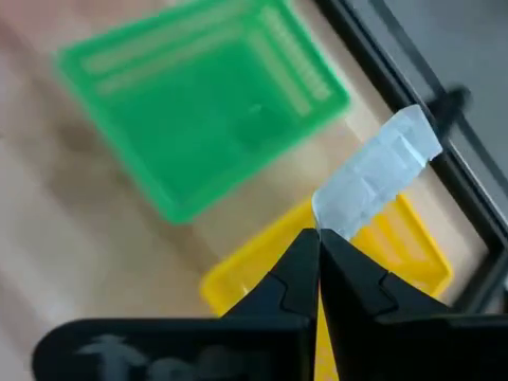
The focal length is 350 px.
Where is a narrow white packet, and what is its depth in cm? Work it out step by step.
Pixel: (365, 184)
Endpoints: (355, 153), (395, 195)
Apparent span = √((395 − 355)² + (195 − 153)²) = 58 px
Real span ≈ 2.2 cm
Depth = focal length × real span / apparent span = 350 × 2.2 / 58 = 13.3 cm
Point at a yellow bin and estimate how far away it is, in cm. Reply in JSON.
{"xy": [394, 239], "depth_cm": 27.6}
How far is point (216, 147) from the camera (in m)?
0.259
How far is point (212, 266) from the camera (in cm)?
24.3
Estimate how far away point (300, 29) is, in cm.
24.1
